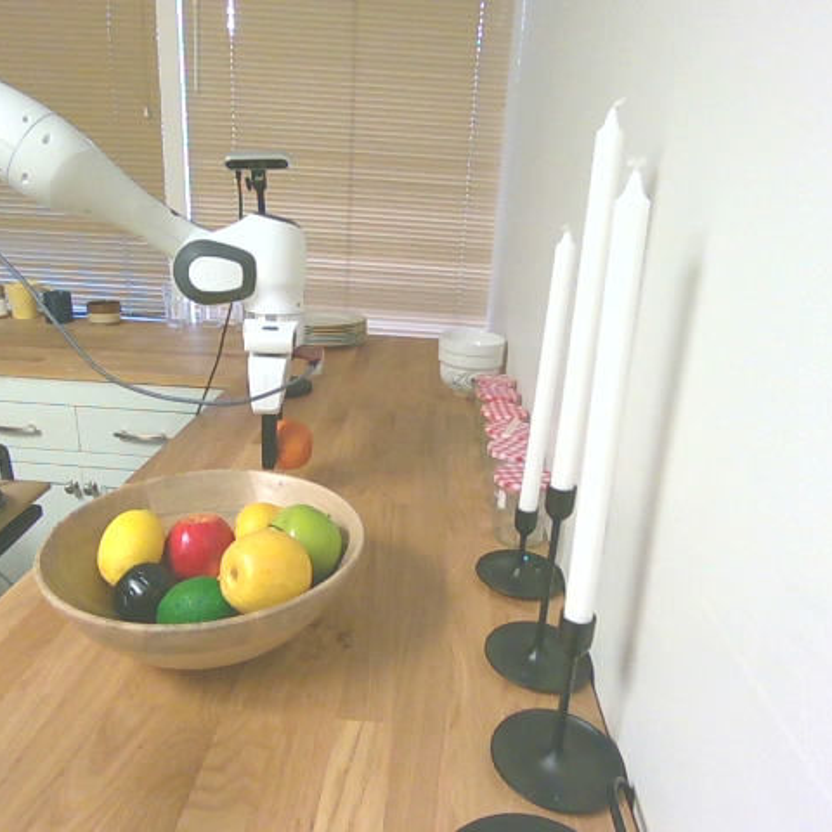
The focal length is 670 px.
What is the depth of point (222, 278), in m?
0.874
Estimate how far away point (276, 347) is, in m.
0.877
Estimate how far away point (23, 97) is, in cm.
81.6
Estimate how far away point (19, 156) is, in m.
0.805
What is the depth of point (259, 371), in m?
0.877
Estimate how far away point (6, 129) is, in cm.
79.8
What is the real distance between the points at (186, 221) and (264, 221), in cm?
16.4
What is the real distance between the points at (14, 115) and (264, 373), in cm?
42.1
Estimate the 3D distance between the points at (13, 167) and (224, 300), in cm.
28.9
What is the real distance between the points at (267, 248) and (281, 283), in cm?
4.8
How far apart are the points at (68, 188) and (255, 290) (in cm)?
25.7
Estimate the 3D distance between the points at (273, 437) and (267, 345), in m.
0.147
